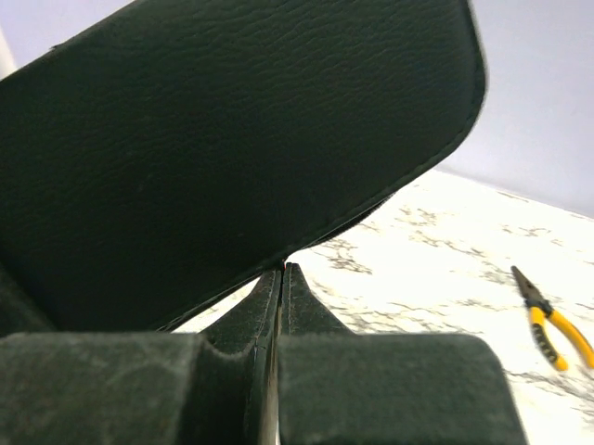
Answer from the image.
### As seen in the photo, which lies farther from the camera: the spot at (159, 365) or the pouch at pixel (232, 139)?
the pouch at pixel (232, 139)

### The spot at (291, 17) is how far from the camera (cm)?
~10.8 centimetres

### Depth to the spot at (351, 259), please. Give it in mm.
~530 millimetres

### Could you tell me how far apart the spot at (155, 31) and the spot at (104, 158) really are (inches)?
~1.6 inches

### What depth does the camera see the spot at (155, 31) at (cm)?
~10.2 centimetres

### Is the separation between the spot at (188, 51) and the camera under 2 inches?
no

